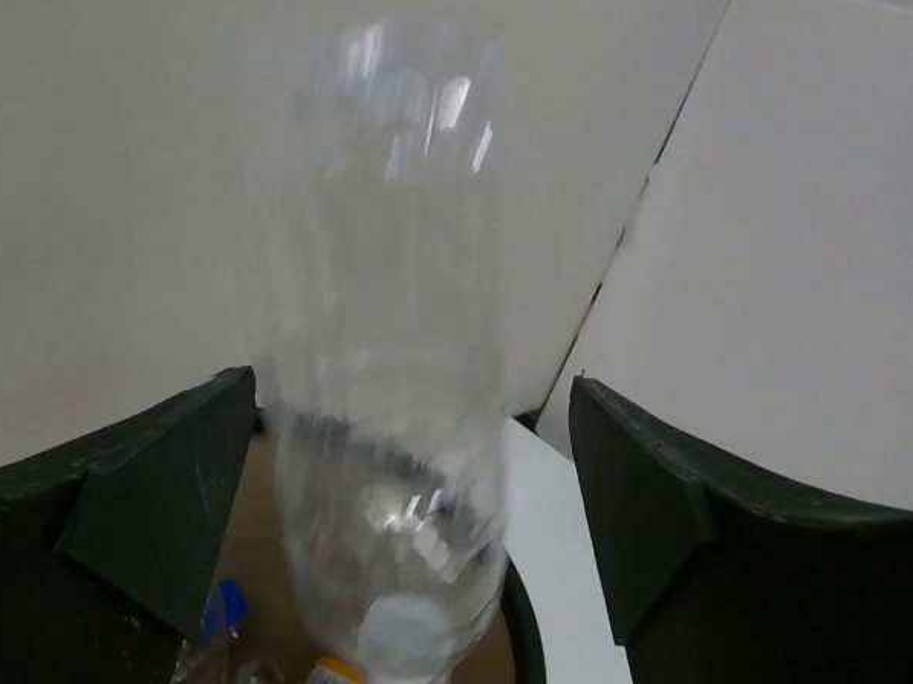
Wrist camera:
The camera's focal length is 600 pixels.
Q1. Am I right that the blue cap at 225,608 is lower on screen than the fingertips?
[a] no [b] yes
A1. b

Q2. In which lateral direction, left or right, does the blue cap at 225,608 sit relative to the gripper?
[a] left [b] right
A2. a

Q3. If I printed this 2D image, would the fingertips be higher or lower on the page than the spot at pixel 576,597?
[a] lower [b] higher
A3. b

